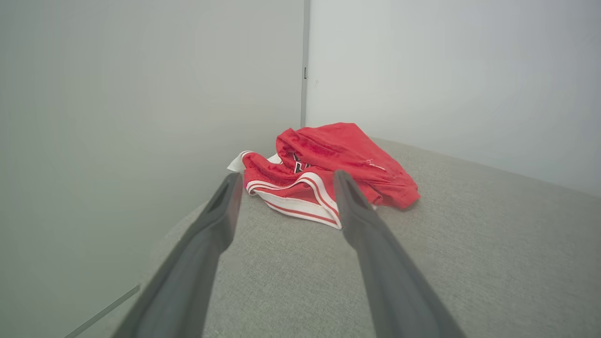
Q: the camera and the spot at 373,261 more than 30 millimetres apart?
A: yes
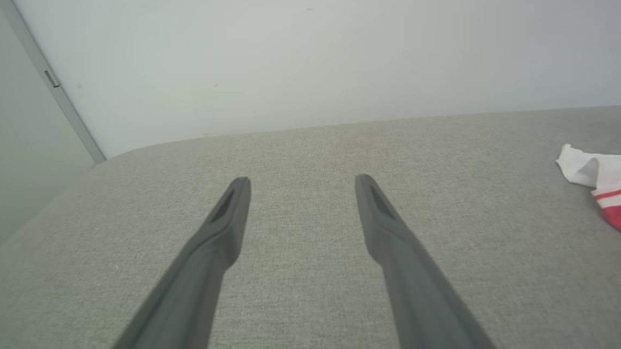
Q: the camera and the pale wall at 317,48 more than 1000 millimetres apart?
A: no
